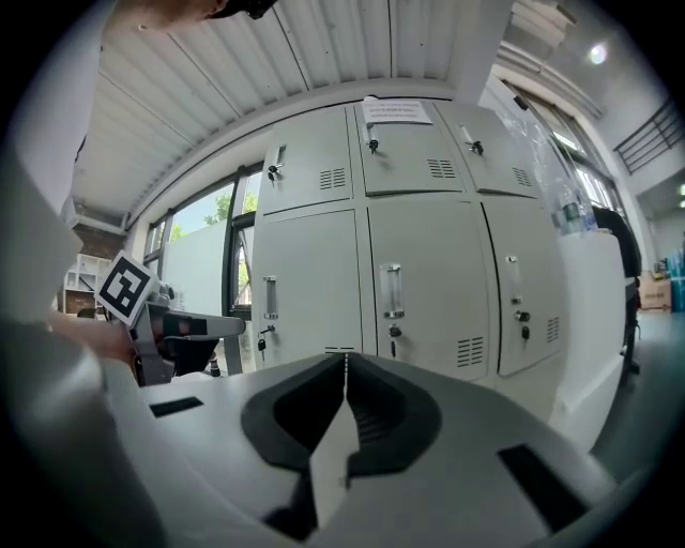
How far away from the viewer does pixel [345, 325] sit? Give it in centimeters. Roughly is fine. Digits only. 34
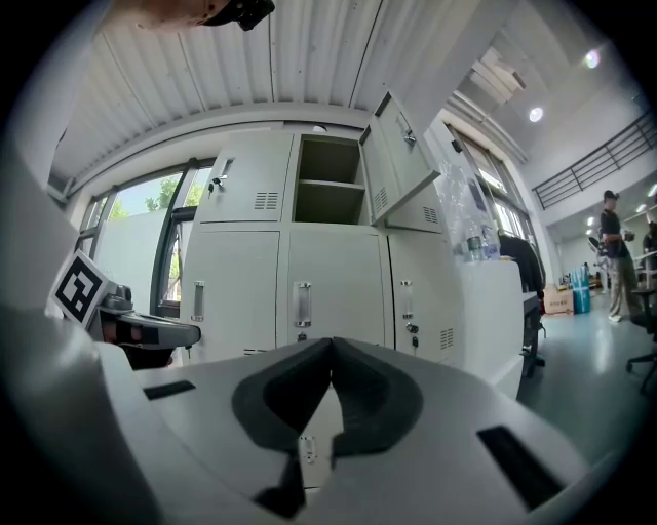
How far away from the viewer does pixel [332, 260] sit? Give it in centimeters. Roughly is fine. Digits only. 42
